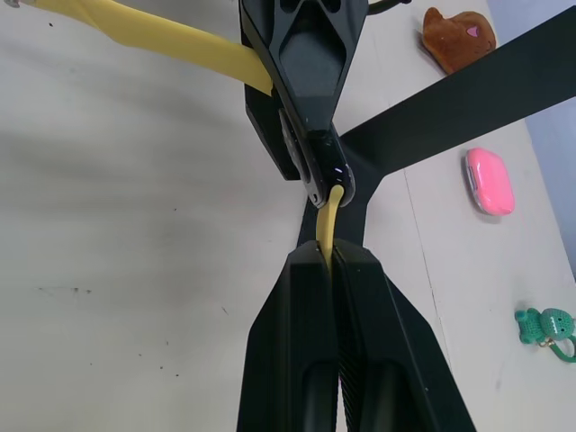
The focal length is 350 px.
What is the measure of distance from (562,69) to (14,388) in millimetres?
250

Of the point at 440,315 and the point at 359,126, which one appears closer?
the point at 359,126

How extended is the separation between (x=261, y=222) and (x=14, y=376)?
124 millimetres

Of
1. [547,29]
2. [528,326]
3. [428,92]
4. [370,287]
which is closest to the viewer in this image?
[370,287]

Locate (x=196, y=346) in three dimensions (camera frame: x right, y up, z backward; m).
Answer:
(-0.041, -0.060, -0.161)

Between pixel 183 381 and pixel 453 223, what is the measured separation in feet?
0.932

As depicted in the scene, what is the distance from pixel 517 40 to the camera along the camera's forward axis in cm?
15.3

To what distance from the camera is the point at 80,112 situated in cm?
15.8

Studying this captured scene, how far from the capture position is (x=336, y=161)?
0.290ft

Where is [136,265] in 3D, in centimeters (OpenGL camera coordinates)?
(-6.6, -2.3, -15.5)

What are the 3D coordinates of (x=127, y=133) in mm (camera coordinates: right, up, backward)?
(-77, 38, -169)

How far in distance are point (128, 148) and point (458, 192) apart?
12.67 inches

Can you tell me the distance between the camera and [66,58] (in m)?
0.161

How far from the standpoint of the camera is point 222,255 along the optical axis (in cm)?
18.2

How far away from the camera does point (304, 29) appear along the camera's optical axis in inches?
3.46

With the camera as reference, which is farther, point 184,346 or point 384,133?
point 384,133

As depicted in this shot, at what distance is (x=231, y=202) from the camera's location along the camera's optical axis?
19.3 cm

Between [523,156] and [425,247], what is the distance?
1.160 ft

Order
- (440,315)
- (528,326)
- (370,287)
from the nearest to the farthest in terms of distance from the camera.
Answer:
(370,287), (440,315), (528,326)

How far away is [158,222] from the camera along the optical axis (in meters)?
0.166

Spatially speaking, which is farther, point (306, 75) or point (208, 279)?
point (208, 279)

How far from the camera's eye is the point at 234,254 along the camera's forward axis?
0.186m

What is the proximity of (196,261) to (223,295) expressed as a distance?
2.2cm
